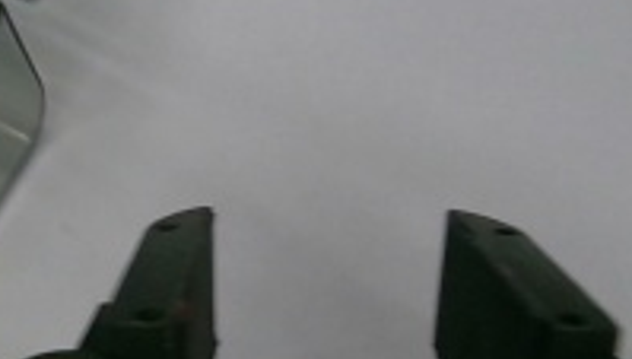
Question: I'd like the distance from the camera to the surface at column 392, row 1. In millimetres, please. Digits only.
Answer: 205

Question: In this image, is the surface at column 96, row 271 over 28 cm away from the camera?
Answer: No.

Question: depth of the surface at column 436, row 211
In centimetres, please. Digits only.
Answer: 18.1

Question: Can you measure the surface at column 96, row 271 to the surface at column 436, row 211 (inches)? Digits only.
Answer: 3.5

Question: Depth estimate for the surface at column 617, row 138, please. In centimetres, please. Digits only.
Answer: 19.5

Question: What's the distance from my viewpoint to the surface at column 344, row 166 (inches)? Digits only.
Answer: 7.2

